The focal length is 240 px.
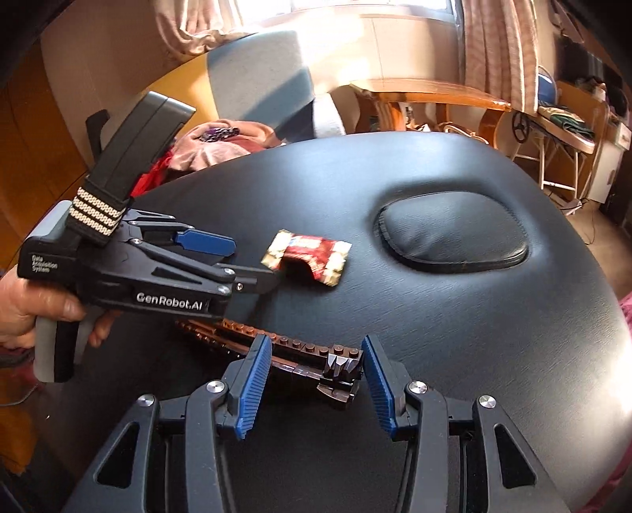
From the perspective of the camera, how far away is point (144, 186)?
0.61 m

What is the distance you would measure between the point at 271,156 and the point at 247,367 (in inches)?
14.80

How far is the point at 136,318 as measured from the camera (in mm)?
202

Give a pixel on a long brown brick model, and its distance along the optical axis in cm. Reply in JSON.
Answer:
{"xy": [307, 355], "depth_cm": 12.3}

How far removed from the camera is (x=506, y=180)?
0.764ft

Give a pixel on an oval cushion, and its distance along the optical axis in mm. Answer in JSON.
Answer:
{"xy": [453, 241], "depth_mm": 186}

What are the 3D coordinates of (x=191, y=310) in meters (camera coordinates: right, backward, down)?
(-0.063, -0.112, 0.017)

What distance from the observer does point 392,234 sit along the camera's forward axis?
204 millimetres

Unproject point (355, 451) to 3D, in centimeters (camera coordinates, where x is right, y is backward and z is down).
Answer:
(2.2, -10.6, 9.5)

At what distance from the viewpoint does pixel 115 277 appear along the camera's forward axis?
3.16 inches

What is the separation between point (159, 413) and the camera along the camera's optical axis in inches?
2.41

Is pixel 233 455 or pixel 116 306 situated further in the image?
pixel 233 455

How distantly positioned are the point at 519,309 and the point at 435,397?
0.423ft

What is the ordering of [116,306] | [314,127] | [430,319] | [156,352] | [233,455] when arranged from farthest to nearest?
[314,127]
[156,352]
[430,319]
[233,455]
[116,306]

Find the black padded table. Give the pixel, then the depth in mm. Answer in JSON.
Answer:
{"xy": [434, 334], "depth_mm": 140}

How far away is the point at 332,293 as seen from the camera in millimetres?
177

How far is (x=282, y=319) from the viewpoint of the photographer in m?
0.17

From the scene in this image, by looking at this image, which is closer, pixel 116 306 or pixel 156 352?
pixel 116 306

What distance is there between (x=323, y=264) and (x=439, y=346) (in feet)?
0.33

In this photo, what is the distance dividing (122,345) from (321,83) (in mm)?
1276

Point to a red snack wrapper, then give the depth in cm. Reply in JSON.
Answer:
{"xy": [312, 257], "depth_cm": 18.1}
